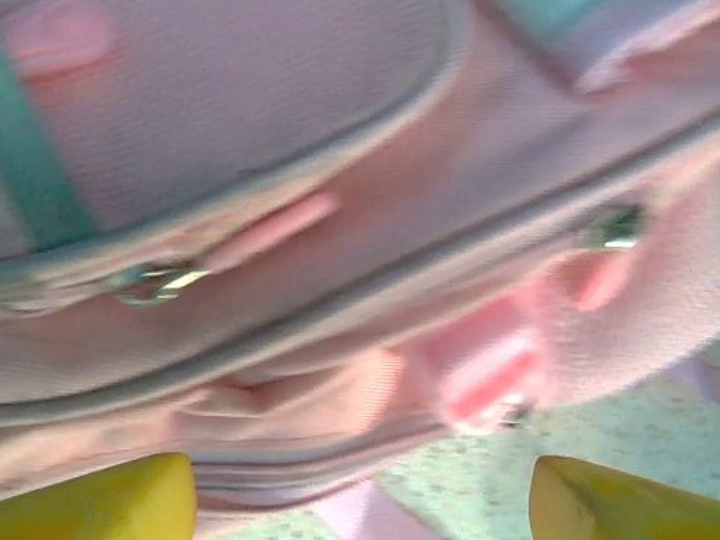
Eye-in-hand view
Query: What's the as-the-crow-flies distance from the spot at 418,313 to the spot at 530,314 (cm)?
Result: 3
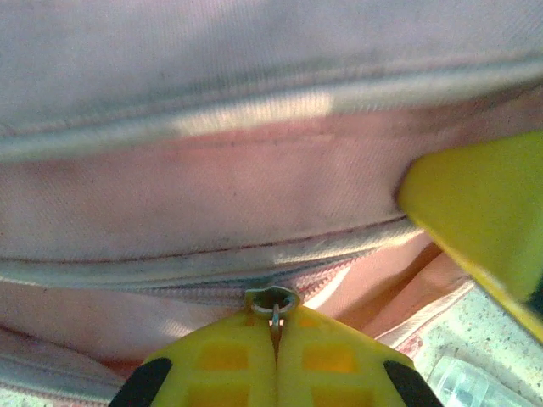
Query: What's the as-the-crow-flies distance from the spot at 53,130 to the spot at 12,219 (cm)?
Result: 3
